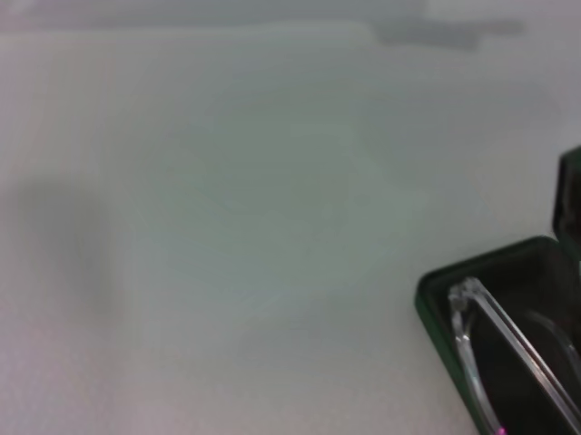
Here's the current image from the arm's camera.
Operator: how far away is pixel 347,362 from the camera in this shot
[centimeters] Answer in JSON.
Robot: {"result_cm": 22.5}
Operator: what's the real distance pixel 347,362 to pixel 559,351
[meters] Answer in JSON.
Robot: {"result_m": 0.080}
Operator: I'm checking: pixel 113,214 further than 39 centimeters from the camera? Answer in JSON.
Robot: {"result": false}
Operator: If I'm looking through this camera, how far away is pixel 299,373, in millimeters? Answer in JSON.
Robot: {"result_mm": 223}
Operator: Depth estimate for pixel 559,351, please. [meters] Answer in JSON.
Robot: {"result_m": 0.205}
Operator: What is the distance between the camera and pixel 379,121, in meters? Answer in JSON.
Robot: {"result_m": 0.301}
